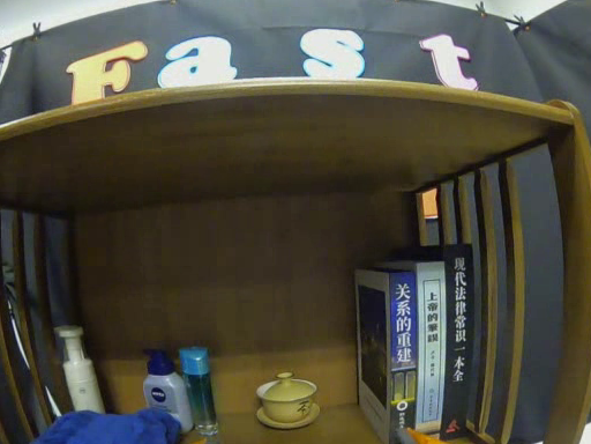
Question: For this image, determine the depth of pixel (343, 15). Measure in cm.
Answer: 94 cm.

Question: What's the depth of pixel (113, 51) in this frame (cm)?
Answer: 92 cm.

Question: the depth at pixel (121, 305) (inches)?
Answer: 21 in.

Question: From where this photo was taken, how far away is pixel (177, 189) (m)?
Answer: 0.46 m.

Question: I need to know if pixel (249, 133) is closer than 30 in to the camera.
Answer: Yes.

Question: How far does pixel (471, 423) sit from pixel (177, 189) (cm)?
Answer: 50 cm.

